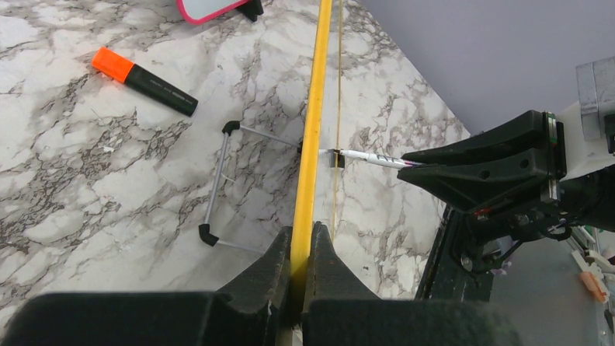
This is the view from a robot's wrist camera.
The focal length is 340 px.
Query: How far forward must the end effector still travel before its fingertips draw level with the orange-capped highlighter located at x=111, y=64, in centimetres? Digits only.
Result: 23.5
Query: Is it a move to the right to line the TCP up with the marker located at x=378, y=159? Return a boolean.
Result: True
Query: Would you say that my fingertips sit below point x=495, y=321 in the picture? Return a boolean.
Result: False
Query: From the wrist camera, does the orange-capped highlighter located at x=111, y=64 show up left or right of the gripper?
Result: left
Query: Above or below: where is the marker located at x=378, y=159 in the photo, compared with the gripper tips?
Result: Above
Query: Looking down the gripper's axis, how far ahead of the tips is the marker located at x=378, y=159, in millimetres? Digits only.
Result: 155
